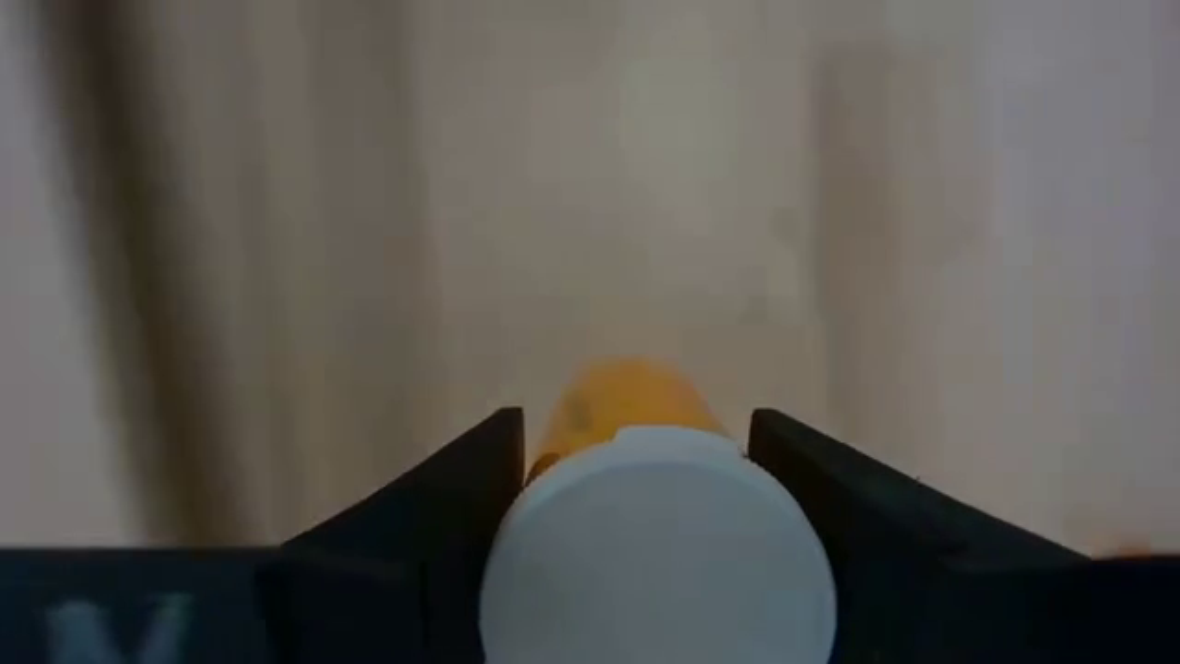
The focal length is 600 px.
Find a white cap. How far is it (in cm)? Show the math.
Position in the image: (657, 561)
Edge pixels: (495, 545), (821, 545)
Span in the image = 821 − 495 = 326 px
Actual span ≈ 3.7 cm
Depth = focal length × actual span / span in the image = 600 × 3.7 / 326 = 6.8 cm
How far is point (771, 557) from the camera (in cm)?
6.7
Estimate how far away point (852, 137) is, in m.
0.165
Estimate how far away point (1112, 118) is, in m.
0.163
